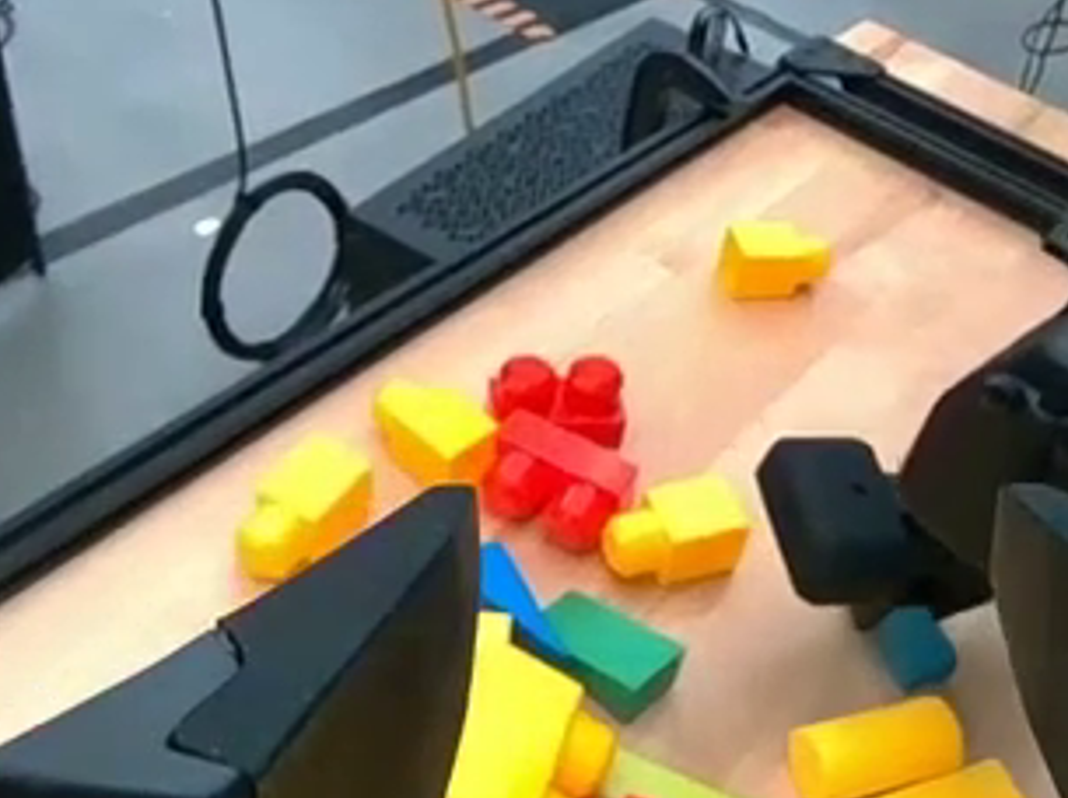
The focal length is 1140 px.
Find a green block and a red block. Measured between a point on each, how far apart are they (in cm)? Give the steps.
Green block: at (625, 656), depth ≈ 44.2 cm
Red block: at (562, 481), depth ≈ 49.2 cm
Offset in the image plane ≈ 6.8 cm
Depth offset = 49.2 − 44.2 = 5.0 cm
Distance = √(offset in the image plane² + depth offset²) = √(6.8² + 5.0²) = 8.4 cm
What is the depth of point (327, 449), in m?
0.474
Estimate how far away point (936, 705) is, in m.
0.440
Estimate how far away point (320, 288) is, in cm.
173.4
